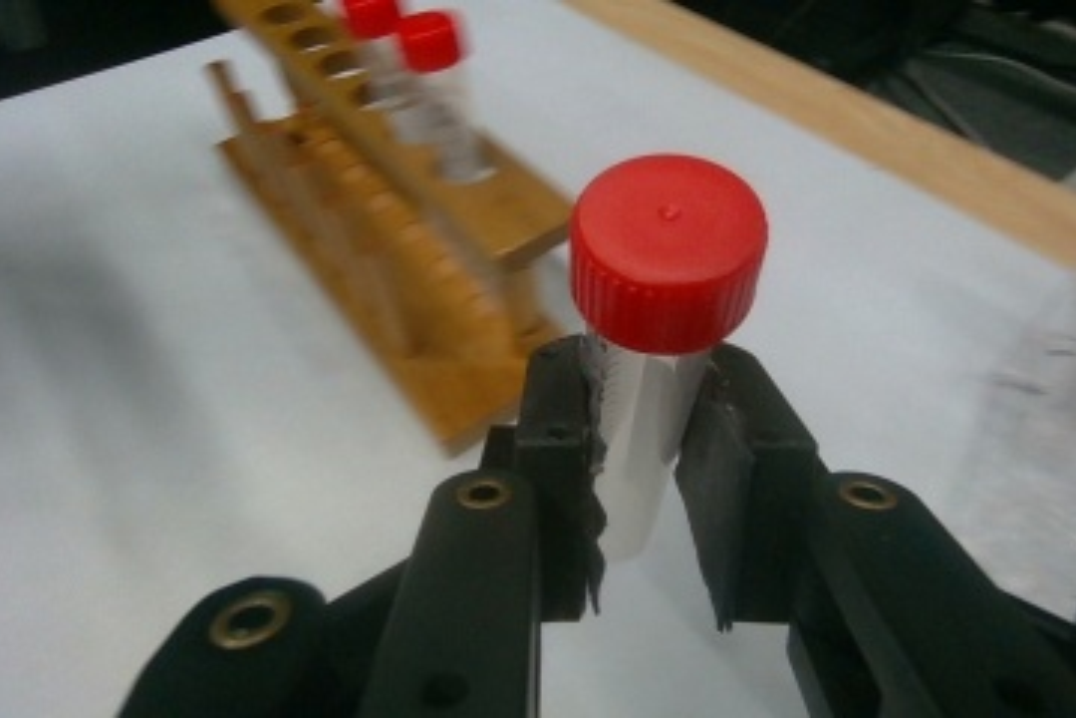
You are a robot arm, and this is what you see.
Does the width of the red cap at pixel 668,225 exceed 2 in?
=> No.
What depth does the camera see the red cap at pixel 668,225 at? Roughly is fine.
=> ~6 cm.
